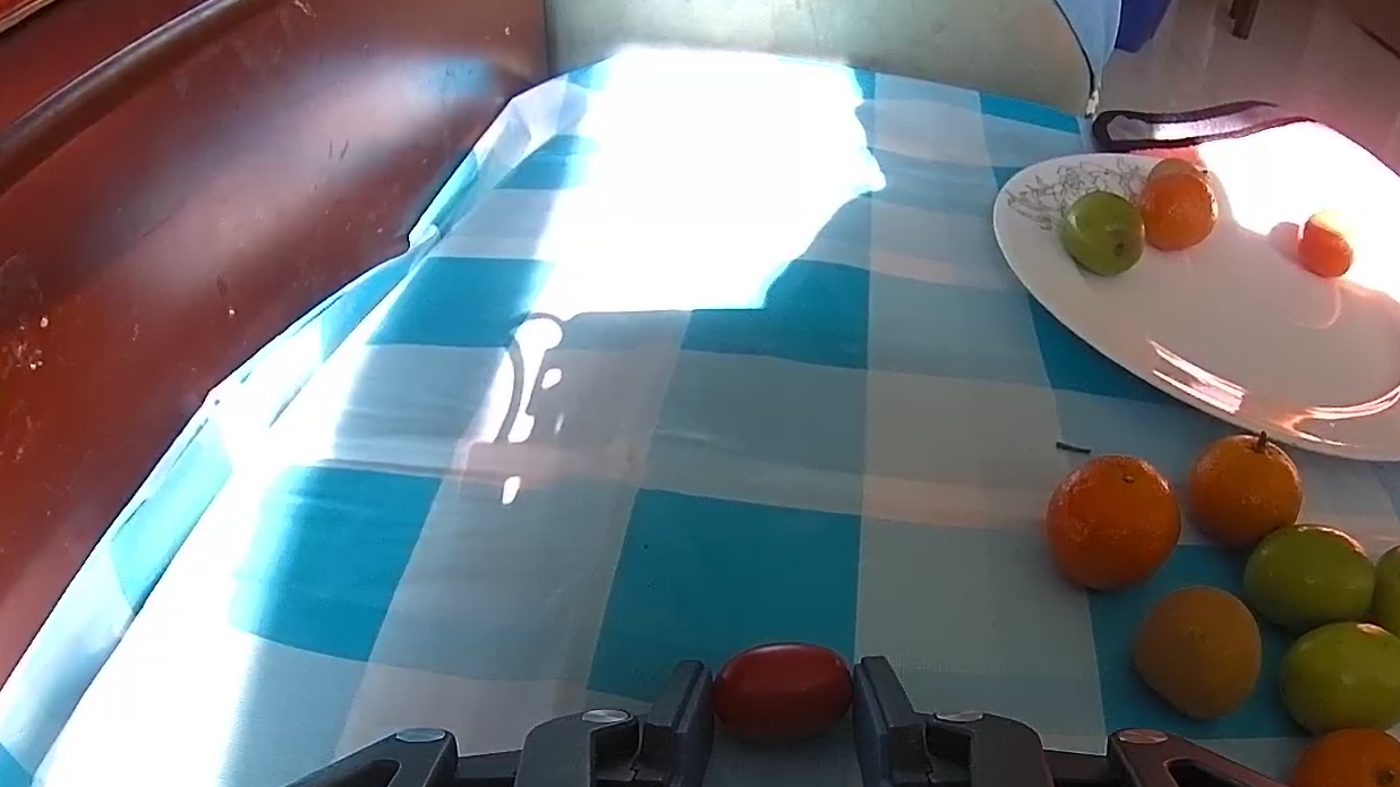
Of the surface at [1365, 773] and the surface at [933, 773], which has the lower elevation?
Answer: surface at [1365, 773]
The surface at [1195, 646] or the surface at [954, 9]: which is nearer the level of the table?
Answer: surface at [1195, 646]
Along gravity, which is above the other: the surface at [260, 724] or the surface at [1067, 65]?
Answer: surface at [1067, 65]
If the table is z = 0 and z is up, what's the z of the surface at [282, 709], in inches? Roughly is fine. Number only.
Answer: 0
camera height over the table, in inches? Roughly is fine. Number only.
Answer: 6
